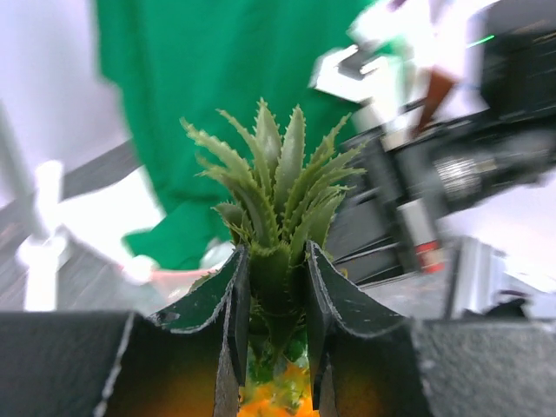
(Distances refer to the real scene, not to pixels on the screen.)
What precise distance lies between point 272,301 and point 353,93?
154 mm

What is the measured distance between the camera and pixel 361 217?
231 millimetres

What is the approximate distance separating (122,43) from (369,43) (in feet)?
1.19

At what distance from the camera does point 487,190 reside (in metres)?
0.22

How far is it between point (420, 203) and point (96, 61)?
20.37 inches

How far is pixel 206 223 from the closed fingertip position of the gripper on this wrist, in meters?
0.40

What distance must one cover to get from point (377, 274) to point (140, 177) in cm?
52.3

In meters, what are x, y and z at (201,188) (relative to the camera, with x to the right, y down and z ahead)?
(-0.118, -0.031, 0.490)

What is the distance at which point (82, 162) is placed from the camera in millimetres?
647

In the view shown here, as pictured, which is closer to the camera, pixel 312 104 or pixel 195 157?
pixel 312 104

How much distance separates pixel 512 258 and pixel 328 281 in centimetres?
79.8

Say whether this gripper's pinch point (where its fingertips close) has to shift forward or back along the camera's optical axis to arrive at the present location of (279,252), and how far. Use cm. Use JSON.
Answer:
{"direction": "back", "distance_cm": 2.4}

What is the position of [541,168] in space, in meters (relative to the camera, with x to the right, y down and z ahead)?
(0.167, -0.027, 0.217)

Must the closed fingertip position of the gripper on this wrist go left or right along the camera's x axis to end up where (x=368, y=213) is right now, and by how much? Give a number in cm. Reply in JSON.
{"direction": "right", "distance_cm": 5.9}

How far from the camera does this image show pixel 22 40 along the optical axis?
1.549ft

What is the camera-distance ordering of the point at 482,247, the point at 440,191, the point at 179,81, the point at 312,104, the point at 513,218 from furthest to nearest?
1. the point at 482,247
2. the point at 513,218
3. the point at 179,81
4. the point at 312,104
5. the point at 440,191

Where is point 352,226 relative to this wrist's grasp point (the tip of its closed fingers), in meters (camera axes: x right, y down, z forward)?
(0.049, -0.007, 0.083)

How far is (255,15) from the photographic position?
316mm

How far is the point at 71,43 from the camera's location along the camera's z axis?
1.750ft

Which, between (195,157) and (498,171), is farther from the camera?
(195,157)

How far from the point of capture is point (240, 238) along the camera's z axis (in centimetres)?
14.2

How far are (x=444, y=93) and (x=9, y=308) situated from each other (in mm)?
618

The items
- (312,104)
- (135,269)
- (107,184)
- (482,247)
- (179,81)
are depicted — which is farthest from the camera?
(482,247)

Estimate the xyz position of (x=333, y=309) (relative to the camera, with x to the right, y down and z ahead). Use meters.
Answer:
(0.012, 0.023, 0.079)

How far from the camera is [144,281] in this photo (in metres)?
0.50

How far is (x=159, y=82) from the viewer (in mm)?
420

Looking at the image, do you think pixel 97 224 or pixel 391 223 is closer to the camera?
pixel 391 223
